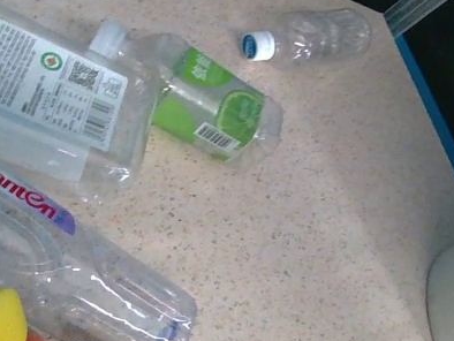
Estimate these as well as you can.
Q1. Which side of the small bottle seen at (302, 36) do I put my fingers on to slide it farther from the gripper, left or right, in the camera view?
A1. Left.

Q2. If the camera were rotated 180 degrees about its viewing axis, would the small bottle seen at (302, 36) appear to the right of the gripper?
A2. No.

